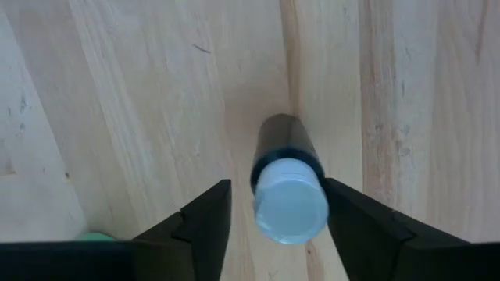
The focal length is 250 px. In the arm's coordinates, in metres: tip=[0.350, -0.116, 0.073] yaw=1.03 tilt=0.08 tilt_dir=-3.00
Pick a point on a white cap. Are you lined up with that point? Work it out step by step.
White cap: at (291, 203)
Spot straight below the gripper: (275, 187)
Offset right in the image ≈ 0.005 m
Offset up in the image ≈ 0.005 m, after correcting for the viewing angle (in raw pixels, the point is below the landing spot)
Image right, in the arm's axes = (cos(yaw), sin(yaw)) = (cos(1.03), sin(1.03)) = (0.515, 0.857)
Image up, in the arm's axes = (-sin(yaw), cos(yaw)) = (-0.857, 0.515)
Move = offset right × image right + offset up × image up = 0.005 × (0.515, 0.857) + 0.005 × (-0.857, 0.515) = (-0.002, 0.007) m
New position = tip + move = (0.350, -0.116) + (-0.002, 0.007) = (0.348, -0.109) m
Length of the move = √((-0.002)² + 0.007²) = 0.007 m
Lined up (within 0.02 m)? 0.007 < 0.02, so yes
